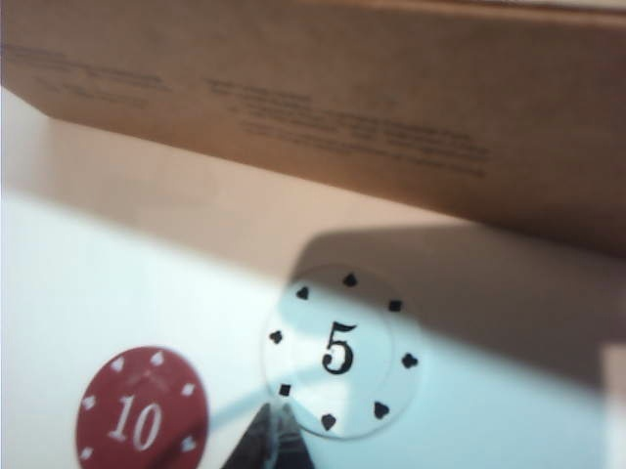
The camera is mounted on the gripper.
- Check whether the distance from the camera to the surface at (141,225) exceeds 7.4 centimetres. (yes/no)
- Yes.
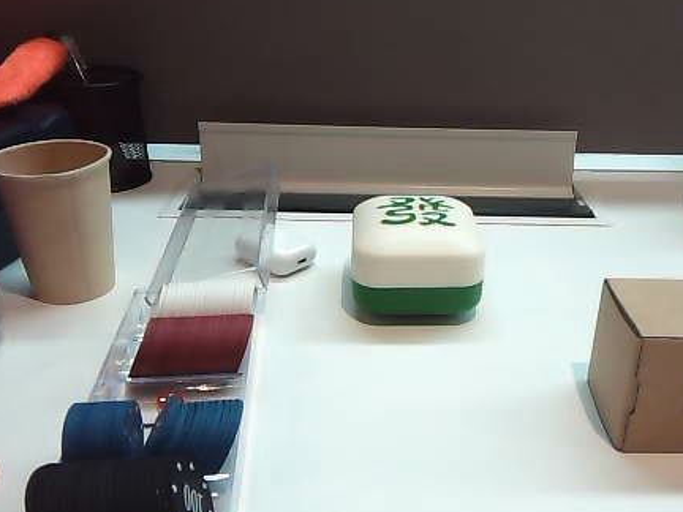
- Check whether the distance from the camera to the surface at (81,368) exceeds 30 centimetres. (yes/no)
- Yes.
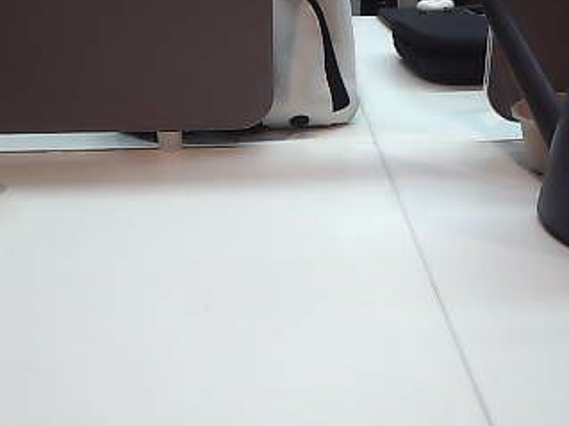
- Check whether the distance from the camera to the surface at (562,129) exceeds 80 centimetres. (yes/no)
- No.
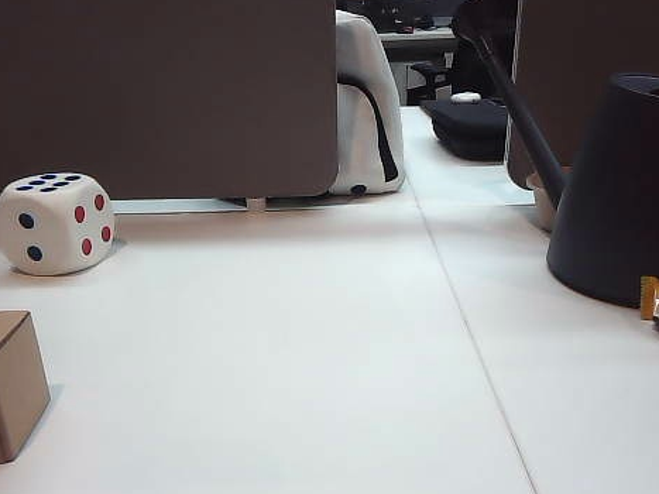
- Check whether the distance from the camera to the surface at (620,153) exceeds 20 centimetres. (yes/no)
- Yes.
